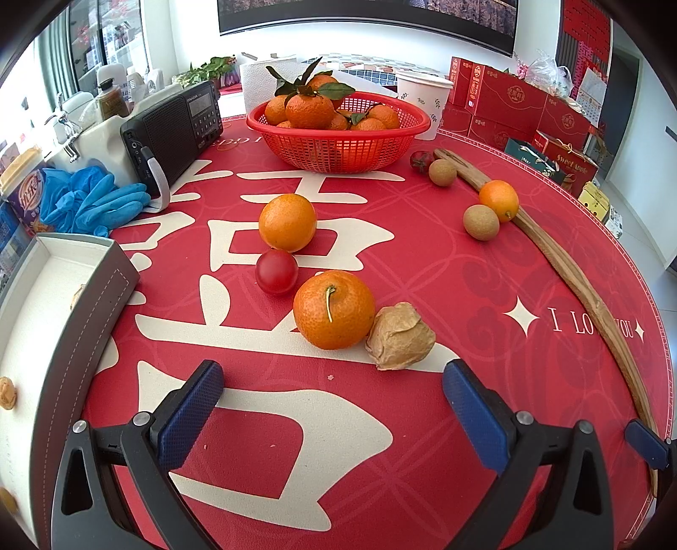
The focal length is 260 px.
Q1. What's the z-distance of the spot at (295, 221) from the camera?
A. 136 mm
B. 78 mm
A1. A. 136 mm

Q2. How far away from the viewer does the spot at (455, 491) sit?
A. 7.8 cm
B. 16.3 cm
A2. A. 7.8 cm

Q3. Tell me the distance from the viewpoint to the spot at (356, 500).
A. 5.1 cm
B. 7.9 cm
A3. B. 7.9 cm

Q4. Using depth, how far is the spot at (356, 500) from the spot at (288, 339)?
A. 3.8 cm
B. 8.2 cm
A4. B. 8.2 cm

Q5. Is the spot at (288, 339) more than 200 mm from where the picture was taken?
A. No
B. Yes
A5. A. No

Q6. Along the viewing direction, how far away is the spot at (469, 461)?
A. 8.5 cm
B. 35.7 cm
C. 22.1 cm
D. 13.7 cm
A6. A. 8.5 cm

